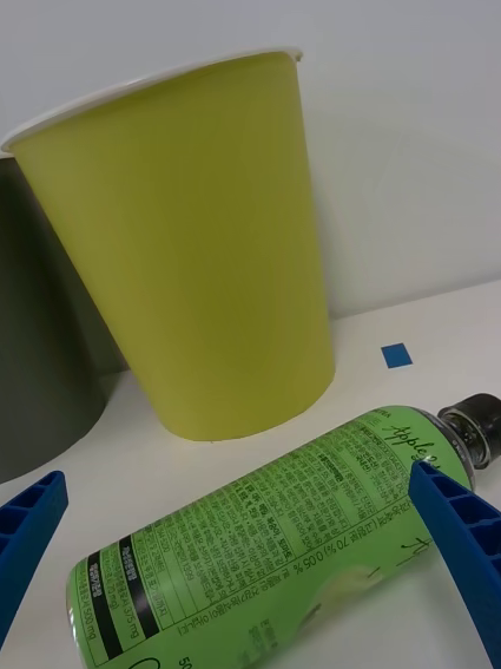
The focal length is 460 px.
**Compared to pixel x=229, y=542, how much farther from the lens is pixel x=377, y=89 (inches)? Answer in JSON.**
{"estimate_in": 8.9}

